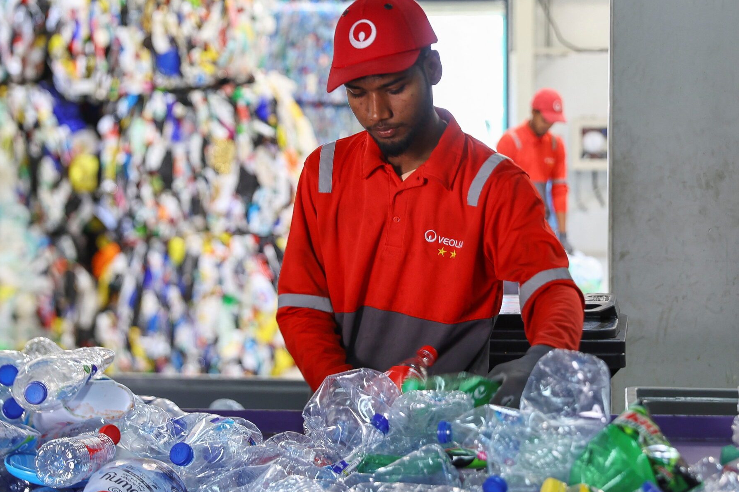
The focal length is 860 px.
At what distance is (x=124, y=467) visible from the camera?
1411 mm

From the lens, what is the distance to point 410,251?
2329mm

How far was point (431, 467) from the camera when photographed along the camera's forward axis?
4.77 ft

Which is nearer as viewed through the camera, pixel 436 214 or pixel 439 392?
pixel 439 392

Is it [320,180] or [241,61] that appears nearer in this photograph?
[320,180]

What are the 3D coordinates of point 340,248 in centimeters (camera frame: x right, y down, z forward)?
(-8, 1, 242)

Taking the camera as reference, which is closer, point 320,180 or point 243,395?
point 320,180

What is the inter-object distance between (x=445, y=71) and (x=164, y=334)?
541cm

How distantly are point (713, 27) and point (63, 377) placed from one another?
242 cm

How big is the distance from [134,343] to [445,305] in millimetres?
2930

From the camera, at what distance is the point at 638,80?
9.99ft

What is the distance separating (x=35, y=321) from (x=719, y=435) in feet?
13.2

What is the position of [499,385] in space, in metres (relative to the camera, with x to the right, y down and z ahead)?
(0.27, 0.29, 1.78)

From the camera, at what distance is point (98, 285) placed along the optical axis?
483 cm

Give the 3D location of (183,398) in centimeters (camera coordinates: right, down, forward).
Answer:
(-81, 66, 378)

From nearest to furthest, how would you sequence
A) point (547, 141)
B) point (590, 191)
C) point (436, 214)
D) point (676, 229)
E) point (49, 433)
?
point (49, 433), point (436, 214), point (676, 229), point (547, 141), point (590, 191)

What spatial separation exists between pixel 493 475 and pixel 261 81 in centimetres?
369

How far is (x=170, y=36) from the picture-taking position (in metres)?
4.61

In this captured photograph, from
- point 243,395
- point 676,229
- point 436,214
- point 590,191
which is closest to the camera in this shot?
point 436,214

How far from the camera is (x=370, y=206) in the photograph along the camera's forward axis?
92.9 inches

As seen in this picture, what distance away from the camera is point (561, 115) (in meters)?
7.71

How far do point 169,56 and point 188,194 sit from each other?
29.1 inches

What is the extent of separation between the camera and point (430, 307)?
2336mm
